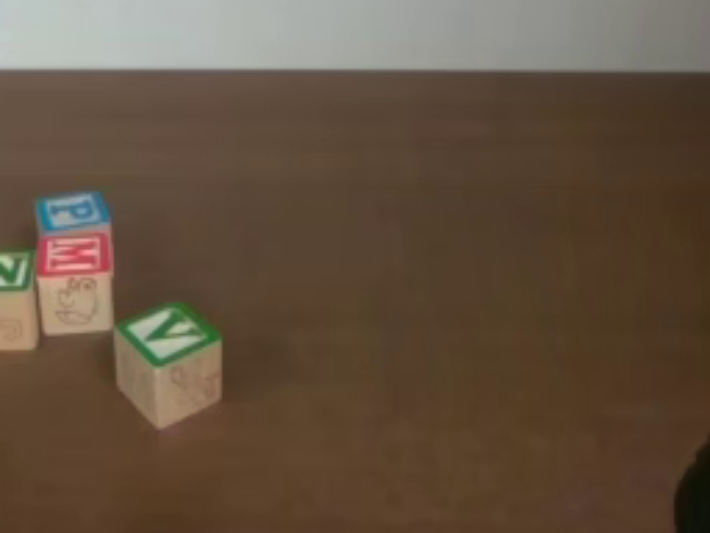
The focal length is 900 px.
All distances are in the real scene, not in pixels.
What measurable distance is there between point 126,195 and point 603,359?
240 millimetres

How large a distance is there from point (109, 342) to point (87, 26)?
29.7 centimetres

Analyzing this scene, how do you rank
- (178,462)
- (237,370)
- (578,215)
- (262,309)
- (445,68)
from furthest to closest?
(445,68), (578,215), (262,309), (237,370), (178,462)

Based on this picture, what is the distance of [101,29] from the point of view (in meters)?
0.58

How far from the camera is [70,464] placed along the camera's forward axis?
31.4 cm

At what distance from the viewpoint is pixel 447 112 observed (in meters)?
0.58

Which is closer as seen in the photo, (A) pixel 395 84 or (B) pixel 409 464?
(B) pixel 409 464

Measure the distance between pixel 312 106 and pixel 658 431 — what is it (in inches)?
11.54

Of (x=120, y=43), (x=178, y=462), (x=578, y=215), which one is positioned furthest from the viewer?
(x=120, y=43)

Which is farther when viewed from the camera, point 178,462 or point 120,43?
point 120,43

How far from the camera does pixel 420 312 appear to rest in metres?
0.41

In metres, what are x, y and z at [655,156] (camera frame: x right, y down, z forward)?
(0.167, -0.064, 0.551)

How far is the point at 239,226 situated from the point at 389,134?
13.7 centimetres

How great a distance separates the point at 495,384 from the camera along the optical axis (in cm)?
37.6

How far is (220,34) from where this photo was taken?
597 mm

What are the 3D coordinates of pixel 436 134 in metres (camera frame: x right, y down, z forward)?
(0.047, -0.079, 0.553)

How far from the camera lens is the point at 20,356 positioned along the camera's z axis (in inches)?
14.00

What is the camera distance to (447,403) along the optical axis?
0.36 metres

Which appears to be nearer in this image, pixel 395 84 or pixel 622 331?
pixel 622 331

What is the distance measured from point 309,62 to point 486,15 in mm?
121

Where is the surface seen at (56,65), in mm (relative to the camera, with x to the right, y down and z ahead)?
(-206, -139, 592)

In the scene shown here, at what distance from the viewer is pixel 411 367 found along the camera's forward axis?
0.38 metres

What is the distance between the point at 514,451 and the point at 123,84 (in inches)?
14.22
